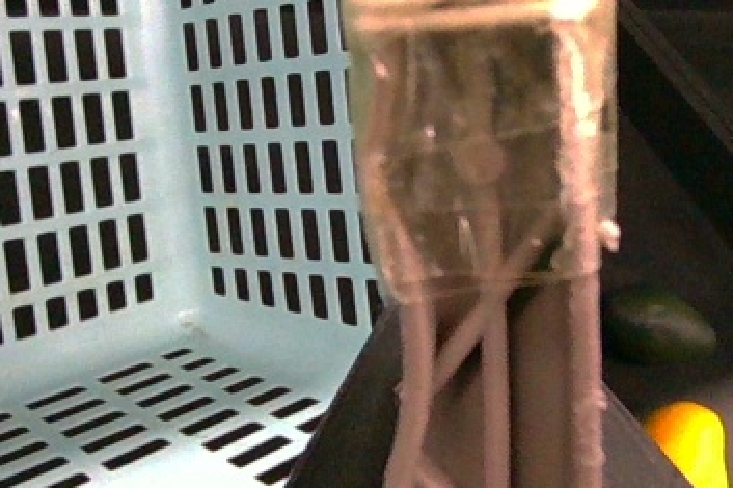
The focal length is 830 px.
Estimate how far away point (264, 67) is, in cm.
31.8
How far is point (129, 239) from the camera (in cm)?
35.3
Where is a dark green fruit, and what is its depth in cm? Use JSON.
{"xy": [661, 322], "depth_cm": 67.7}
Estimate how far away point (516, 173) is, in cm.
6.9
